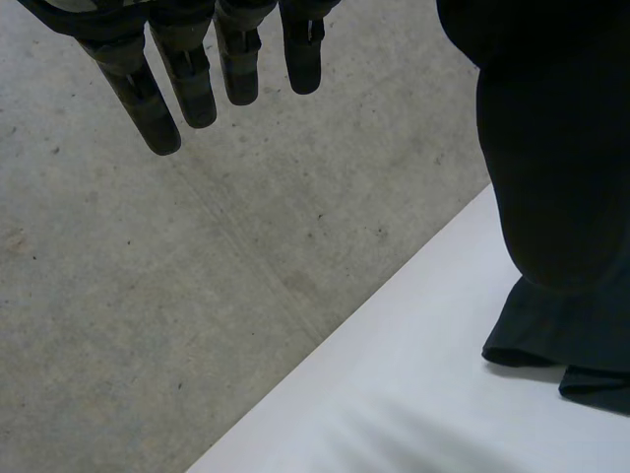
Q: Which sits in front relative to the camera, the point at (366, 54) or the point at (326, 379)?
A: the point at (326, 379)
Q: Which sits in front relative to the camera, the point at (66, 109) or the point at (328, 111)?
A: the point at (66, 109)
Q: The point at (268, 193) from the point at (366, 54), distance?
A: About 355mm, straight-line.
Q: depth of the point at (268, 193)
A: Looks like 661mm.
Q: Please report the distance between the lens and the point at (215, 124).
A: About 649mm.
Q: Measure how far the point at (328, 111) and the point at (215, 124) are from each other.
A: Roughly 209mm.
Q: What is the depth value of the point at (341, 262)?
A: About 684mm from the camera.
